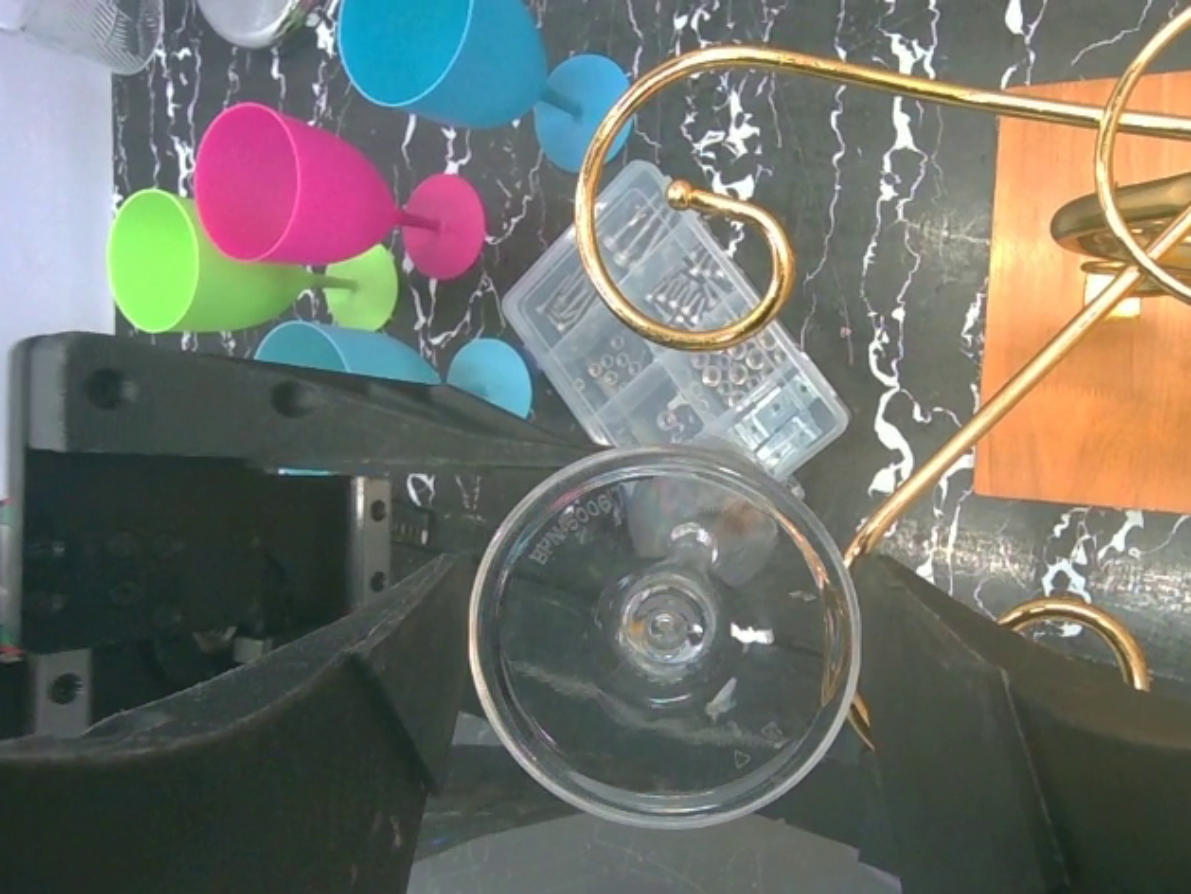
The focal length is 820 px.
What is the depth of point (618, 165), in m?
0.533
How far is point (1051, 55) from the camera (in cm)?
42.4
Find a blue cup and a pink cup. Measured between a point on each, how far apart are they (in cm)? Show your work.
Blue cup: at (466, 61), depth ≈ 38.4 cm
Pink cup: at (260, 184), depth ≈ 48.7 cm
Offset in the image plane ≈ 15.2 cm
Depth offset = 48.7 − 38.4 = 10.3 cm
Total distance = √(offset in the image plane² + depth offset²) = √(15.2² + 10.3²) = 18.4 cm
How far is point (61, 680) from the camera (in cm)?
16.4
